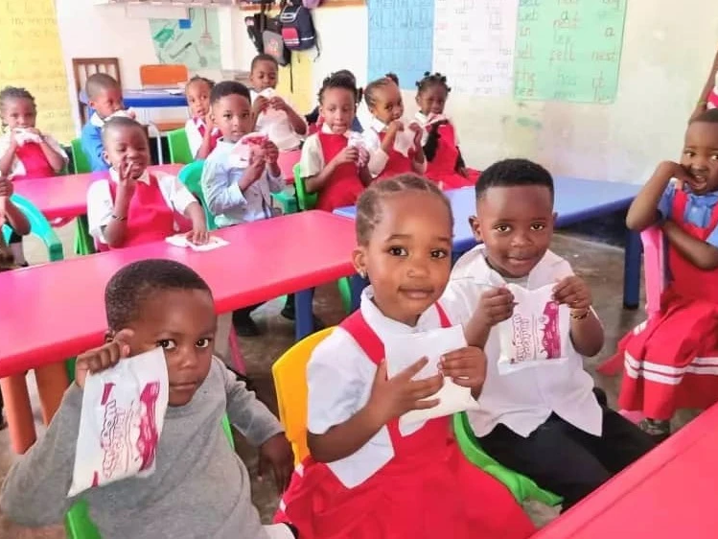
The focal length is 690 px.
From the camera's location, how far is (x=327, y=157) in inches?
141

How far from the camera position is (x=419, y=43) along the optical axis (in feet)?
19.7

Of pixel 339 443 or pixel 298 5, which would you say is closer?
pixel 339 443

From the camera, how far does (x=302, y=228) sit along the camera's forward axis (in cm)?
258

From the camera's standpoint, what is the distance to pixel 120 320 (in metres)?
1.20

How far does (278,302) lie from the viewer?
404cm

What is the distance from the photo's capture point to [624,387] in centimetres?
239

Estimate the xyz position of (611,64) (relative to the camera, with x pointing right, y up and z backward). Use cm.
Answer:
(174, 142, -487)

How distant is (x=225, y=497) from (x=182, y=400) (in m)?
0.20

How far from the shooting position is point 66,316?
1715 mm

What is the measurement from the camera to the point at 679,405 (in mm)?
2414

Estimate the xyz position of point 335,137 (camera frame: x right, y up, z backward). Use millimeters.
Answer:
(-126, 687, -3611)

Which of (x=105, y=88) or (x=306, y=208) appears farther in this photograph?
(x=105, y=88)

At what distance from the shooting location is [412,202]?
1380 millimetres

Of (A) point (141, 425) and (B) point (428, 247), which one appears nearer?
(A) point (141, 425)

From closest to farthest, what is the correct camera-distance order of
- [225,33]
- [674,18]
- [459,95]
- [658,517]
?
[658,517], [674,18], [459,95], [225,33]

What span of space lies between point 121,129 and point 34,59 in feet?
16.1

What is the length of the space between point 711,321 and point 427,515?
142cm

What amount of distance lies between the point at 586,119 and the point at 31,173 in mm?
3782

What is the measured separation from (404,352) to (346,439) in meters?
0.19

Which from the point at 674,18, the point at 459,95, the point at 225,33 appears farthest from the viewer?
the point at 225,33

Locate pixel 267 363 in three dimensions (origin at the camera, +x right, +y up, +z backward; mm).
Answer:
(-430, -445, -3256)

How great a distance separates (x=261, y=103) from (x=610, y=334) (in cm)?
262
